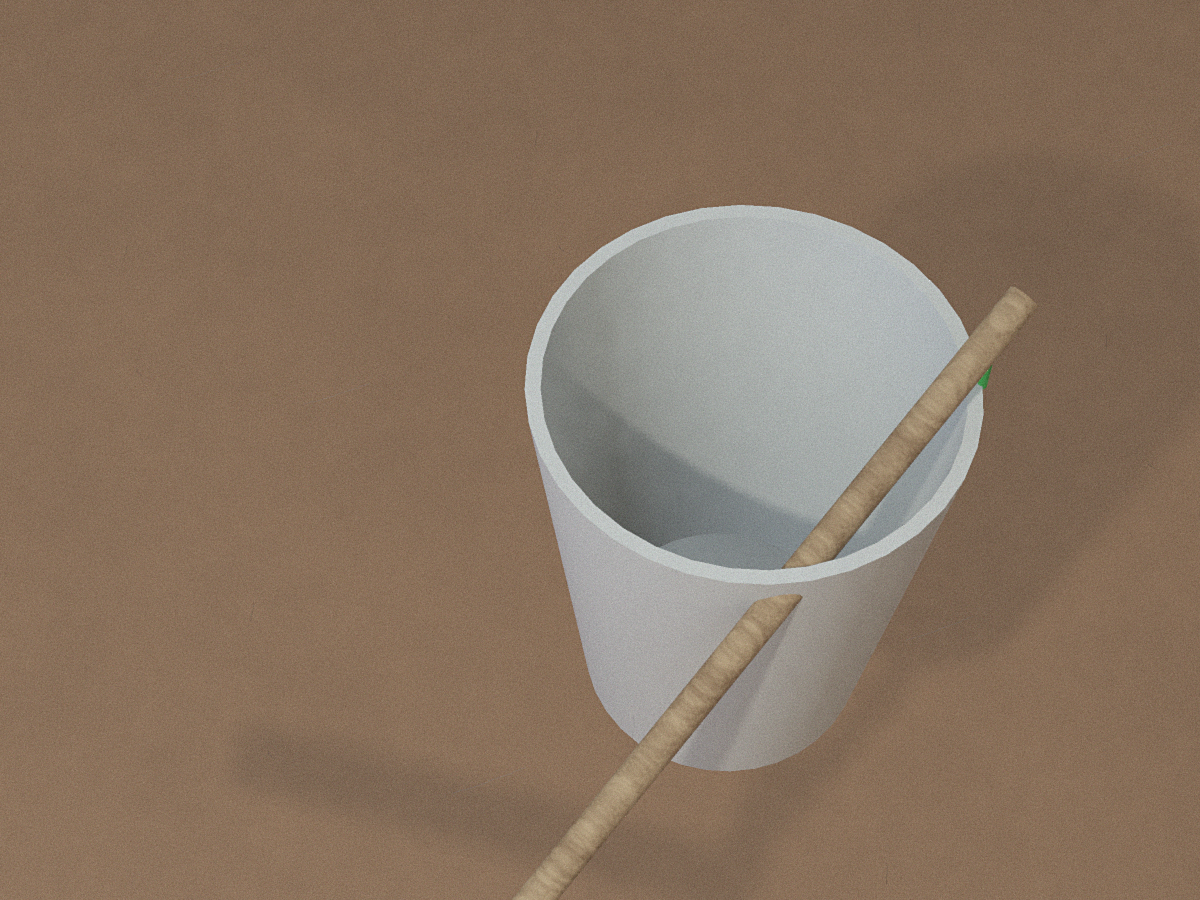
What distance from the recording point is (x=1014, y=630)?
3.064 feet

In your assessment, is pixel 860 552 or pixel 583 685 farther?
pixel 583 685

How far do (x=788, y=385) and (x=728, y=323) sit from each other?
22 millimetres

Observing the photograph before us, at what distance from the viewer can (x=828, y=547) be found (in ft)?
1.518

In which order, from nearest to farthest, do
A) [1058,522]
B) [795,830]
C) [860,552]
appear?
[860,552]
[795,830]
[1058,522]

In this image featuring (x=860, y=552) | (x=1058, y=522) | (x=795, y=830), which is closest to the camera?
(x=860, y=552)

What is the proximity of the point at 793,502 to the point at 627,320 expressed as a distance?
73 mm

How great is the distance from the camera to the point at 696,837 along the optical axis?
0.887 m

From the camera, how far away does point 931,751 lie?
0.906 meters

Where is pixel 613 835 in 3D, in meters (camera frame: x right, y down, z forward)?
(0.005, 0.135, 0.886)

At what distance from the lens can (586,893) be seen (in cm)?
87.4

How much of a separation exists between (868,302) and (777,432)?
5.1 cm

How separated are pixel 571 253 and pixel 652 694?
0.520 m

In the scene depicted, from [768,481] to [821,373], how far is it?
0.133 ft

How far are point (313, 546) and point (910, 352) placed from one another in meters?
0.477

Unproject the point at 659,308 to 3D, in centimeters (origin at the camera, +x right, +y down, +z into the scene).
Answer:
(1.2, -2.9, 51.7)

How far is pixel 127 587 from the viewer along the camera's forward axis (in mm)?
936

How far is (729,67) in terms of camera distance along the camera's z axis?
3.544ft

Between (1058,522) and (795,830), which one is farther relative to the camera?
(1058,522)

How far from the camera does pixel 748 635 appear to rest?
1.514ft

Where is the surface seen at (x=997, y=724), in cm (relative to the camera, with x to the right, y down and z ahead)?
(14.3, 9.9, 91.3)

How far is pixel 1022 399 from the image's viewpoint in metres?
0.990

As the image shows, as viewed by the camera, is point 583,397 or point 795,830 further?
point 795,830
